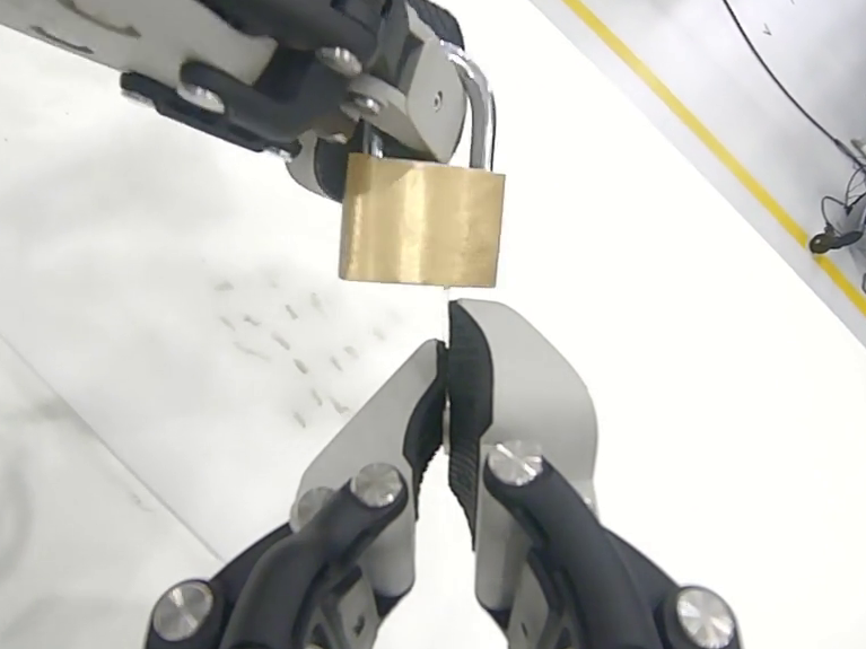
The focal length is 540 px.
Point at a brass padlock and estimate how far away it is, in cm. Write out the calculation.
Pixel: (422, 222)
Edges: (349, 159), (490, 168)
Size in the image = sqrt((490 - 349)**2 + (168 - 159)**2) = 141 px
Actual size ~ 3.7 cm
Distance = focal length * actual size / size in the image = 540 * 3.7 / 141 = 14.2 cm
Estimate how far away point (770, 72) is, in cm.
240.1
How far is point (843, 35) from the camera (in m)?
3.01
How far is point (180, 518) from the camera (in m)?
0.21
